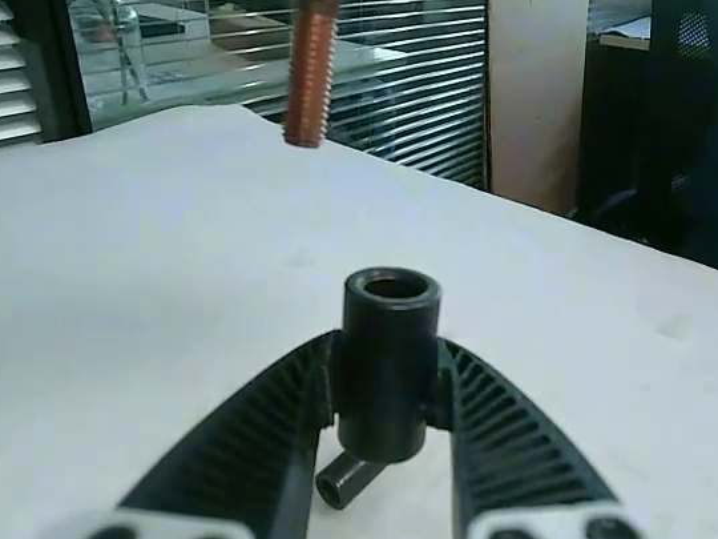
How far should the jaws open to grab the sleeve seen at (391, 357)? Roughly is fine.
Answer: 0.02 metres
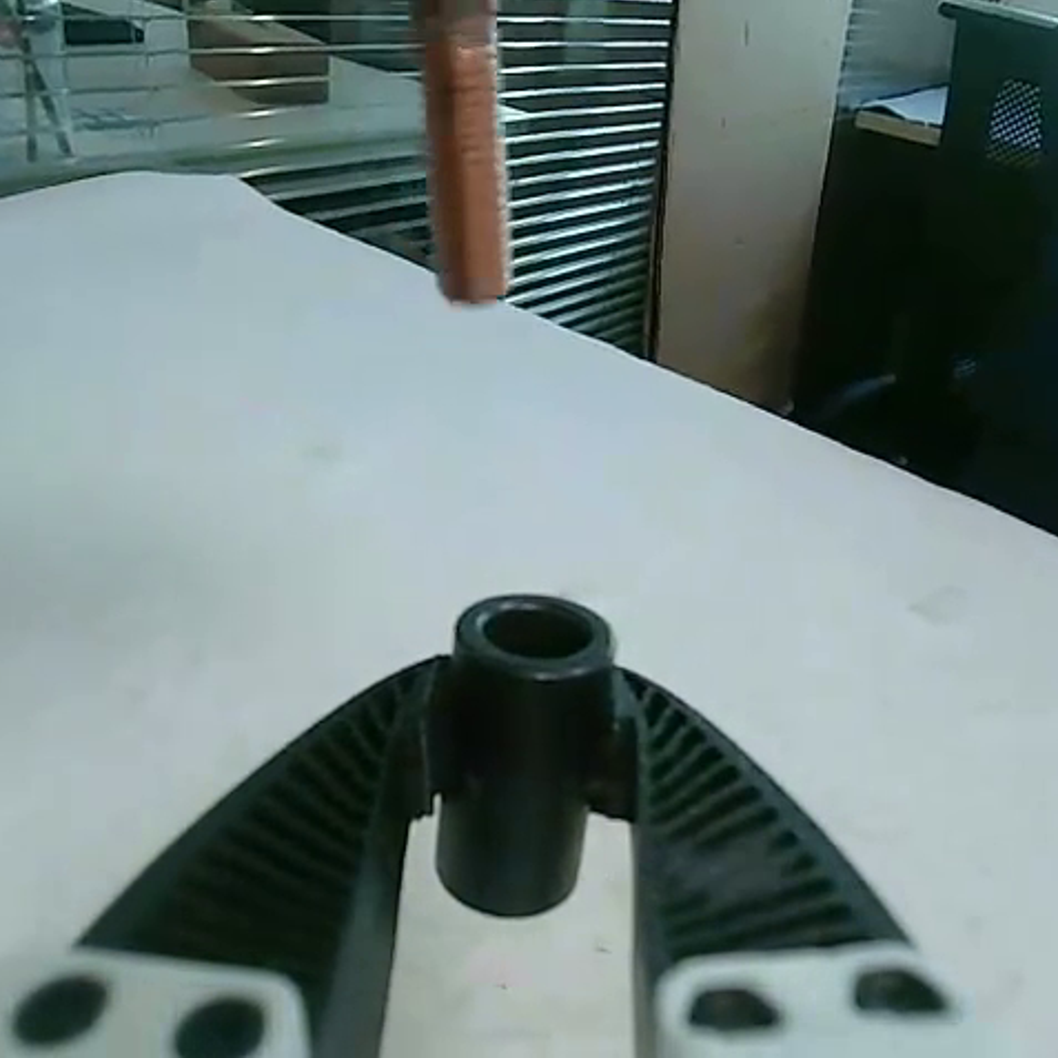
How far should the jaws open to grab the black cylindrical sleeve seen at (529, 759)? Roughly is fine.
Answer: 0.02 metres
